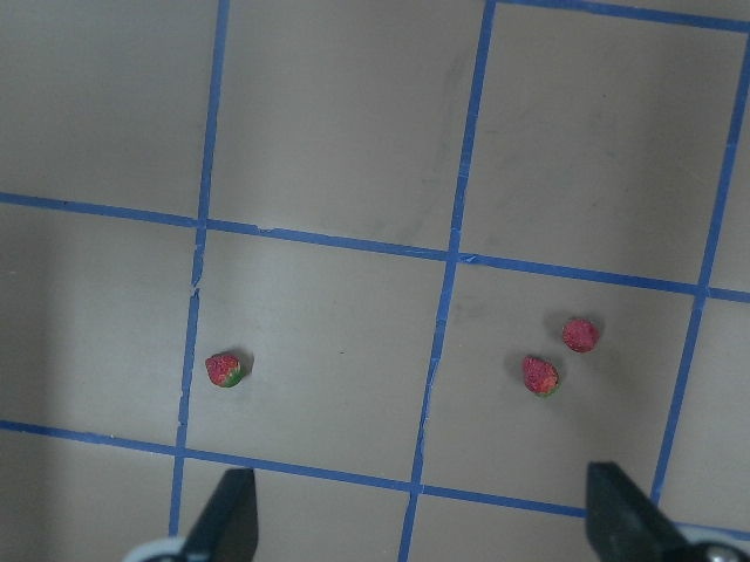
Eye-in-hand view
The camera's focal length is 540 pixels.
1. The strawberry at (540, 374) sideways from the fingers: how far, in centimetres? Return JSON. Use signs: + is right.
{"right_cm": 13.6}
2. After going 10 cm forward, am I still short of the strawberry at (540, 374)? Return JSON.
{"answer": true}
